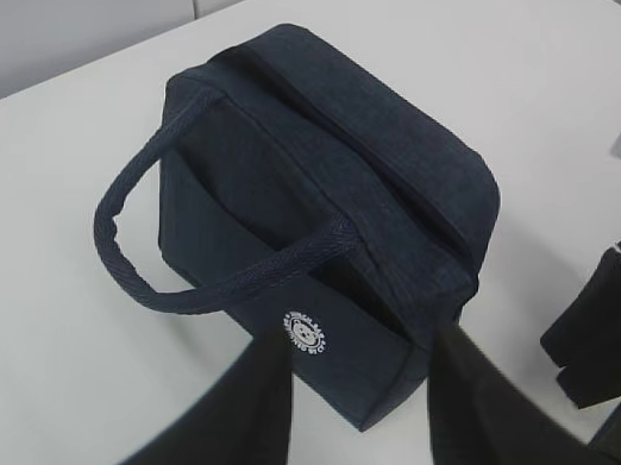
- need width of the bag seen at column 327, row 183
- 0.195 m
